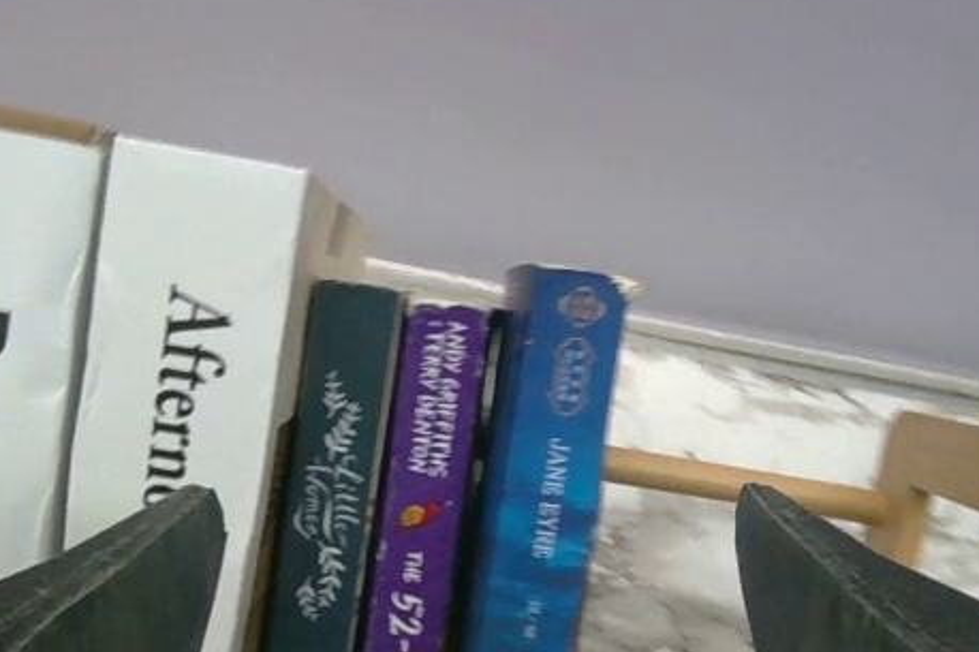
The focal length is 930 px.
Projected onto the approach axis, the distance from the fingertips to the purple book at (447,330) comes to 0.081 m.
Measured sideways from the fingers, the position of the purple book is 0.011 m to the left.
